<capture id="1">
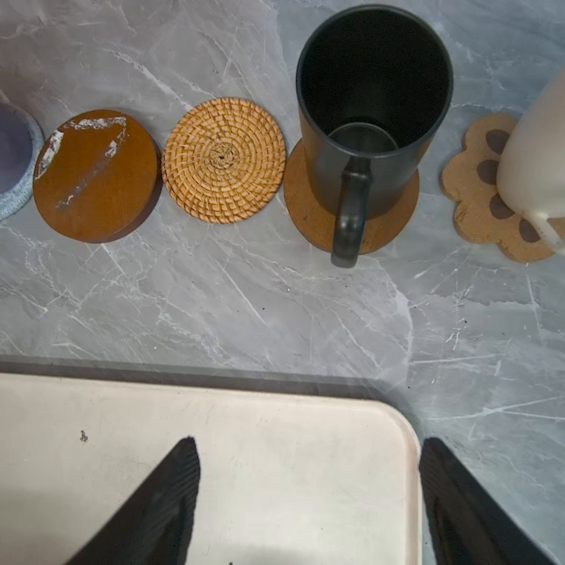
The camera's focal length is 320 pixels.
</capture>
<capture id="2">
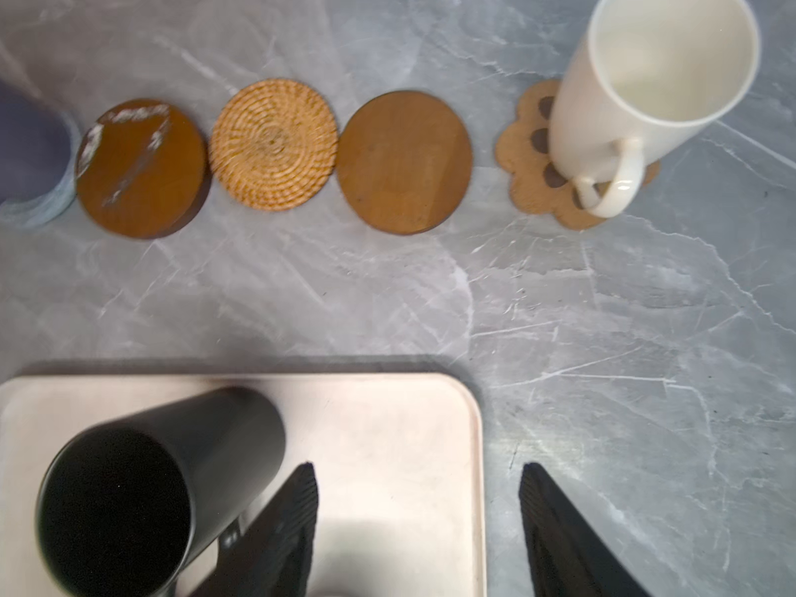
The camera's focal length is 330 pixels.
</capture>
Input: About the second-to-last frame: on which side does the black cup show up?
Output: Right
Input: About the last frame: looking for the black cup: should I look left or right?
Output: Left
